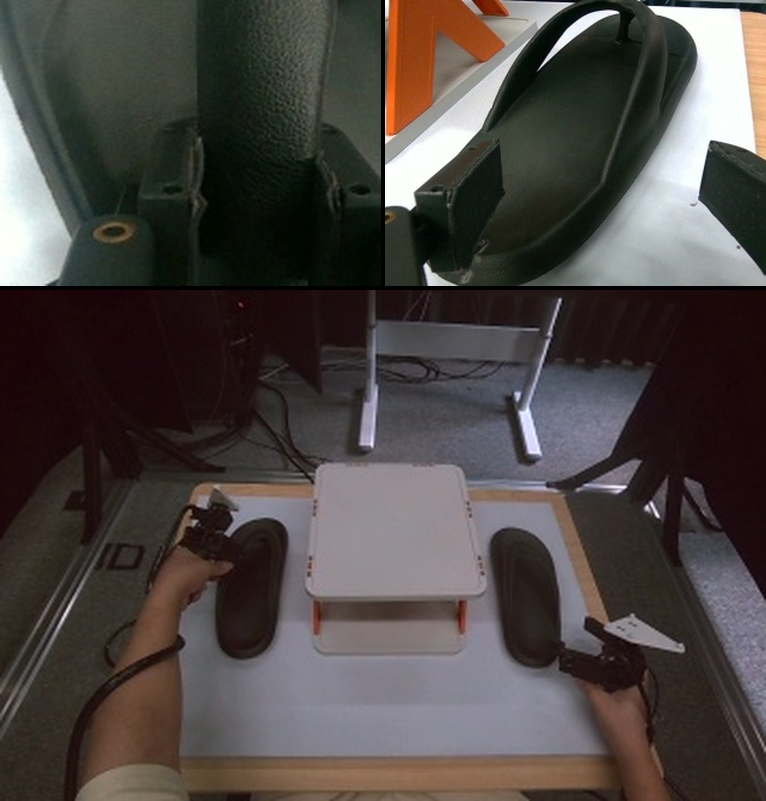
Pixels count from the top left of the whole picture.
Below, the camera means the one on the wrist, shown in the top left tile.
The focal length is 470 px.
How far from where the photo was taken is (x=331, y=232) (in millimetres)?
77

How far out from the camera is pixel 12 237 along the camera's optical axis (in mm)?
132

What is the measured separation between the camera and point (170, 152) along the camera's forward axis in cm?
9.2

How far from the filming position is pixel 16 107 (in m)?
0.12

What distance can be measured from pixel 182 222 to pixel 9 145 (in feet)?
0.24

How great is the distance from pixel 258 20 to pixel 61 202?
72mm

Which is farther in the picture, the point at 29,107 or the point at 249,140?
the point at 29,107

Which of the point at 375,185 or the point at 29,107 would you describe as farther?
the point at 29,107

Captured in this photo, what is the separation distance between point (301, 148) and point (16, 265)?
0.09m

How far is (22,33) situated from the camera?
115mm

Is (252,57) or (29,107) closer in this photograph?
(252,57)

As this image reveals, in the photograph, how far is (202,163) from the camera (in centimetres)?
8.9

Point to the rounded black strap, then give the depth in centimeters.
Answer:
(262, 46), 8.5 centimeters

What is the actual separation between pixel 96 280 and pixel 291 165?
0.139 feet

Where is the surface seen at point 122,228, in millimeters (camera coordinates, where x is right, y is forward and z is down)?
(-11, 76, 14)

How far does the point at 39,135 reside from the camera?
119 millimetres

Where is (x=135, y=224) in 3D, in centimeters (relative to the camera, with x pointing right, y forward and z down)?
(-0.9, 7.6, 1.3)

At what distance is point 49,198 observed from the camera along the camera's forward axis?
0.13m
